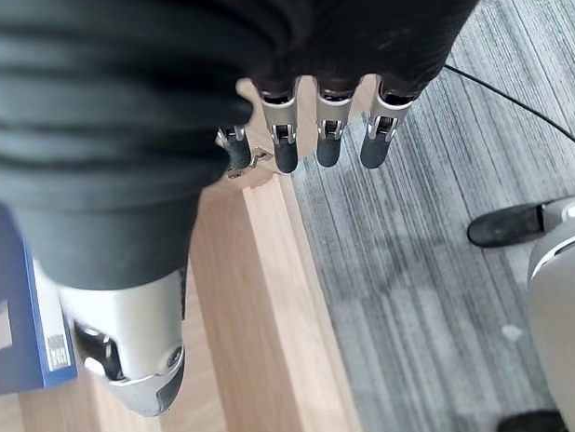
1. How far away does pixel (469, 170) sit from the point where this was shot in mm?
Around 590 mm.
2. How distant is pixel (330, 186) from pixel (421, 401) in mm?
Around 492 mm.
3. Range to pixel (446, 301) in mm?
Around 583 mm.
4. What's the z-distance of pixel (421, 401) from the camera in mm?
Around 584 mm.
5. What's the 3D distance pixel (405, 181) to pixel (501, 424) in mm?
Around 486 mm.
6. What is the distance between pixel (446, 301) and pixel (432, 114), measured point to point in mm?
Around 379 mm.
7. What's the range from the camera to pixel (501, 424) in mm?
Around 523 mm.
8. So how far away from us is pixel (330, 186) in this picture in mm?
Around 711 mm.
